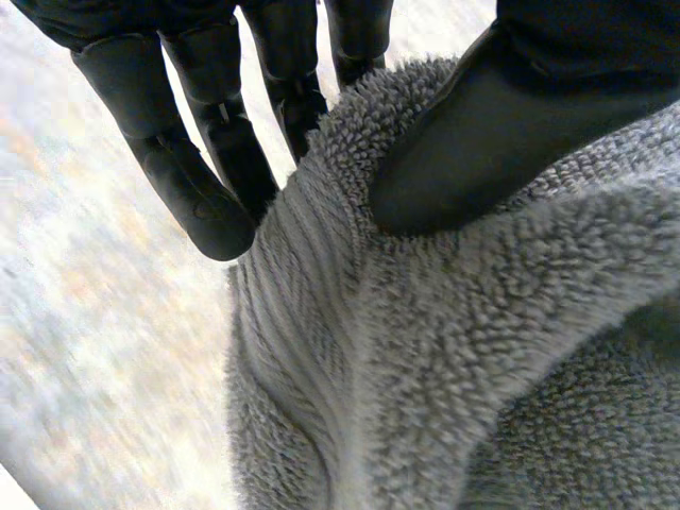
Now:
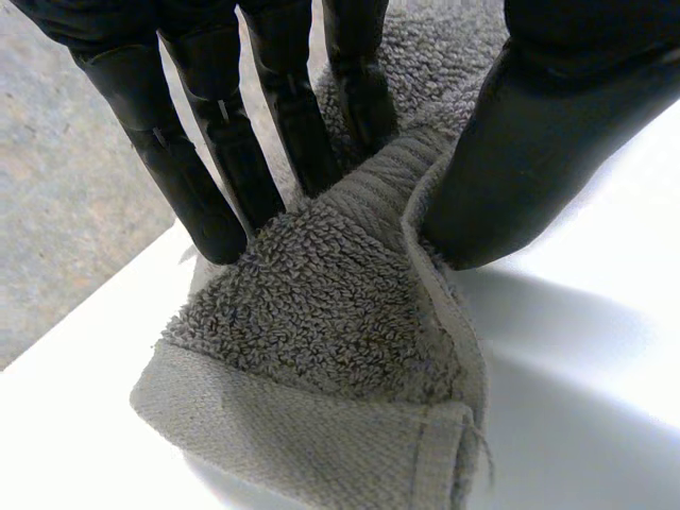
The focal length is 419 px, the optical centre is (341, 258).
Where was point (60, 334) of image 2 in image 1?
out of view
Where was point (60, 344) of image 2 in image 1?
out of view
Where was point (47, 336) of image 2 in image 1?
out of view
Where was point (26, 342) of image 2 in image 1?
out of view
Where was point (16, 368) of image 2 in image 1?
out of view
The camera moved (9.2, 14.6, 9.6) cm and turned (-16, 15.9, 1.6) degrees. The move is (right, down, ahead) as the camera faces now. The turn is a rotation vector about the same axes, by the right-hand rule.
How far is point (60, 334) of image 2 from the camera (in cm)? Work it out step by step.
In image 1: out of view, so can't triangulate
Depth by eye ≈ 42.5 cm
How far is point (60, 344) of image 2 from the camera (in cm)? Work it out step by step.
In image 1: out of view, so can't triangulate
Depth by eye ≈ 39.8 cm
